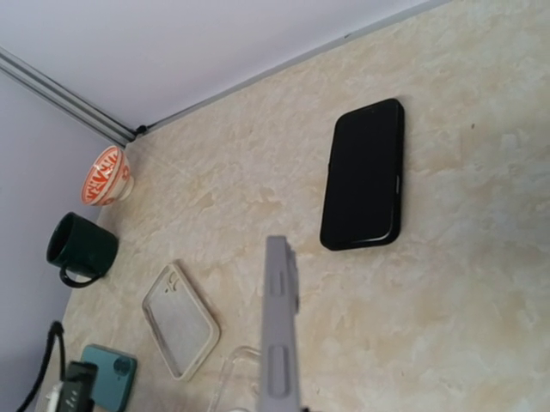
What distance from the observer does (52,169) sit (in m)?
0.80

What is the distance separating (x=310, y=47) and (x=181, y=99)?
28.4 cm

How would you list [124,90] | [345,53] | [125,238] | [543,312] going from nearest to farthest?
[543,312] < [345,53] < [125,238] < [124,90]

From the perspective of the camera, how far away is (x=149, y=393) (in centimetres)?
47.1

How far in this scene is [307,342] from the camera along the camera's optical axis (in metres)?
0.37

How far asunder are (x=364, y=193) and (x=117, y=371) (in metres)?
0.38

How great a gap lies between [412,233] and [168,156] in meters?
0.47

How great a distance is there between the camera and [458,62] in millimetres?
392

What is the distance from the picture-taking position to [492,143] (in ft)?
1.08

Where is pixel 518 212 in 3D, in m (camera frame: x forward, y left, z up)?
(0.293, -0.180, -0.004)

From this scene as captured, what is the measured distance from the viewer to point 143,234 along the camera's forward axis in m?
0.65

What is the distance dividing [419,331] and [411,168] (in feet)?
0.47

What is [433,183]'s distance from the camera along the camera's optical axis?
1.159ft

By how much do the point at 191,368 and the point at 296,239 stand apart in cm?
17.0

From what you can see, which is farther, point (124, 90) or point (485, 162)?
point (124, 90)

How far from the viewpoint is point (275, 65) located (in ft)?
2.10

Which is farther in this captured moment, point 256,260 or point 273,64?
point 273,64

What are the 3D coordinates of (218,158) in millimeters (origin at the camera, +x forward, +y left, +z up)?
(599, 72, 66)

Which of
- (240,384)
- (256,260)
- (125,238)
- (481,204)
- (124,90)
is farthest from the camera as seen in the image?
(124,90)

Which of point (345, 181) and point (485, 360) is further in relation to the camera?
point (345, 181)

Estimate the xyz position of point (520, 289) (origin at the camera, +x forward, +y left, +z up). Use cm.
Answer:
(26.9, -16.8, -5.6)

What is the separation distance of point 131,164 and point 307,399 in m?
0.60

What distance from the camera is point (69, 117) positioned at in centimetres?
83.9
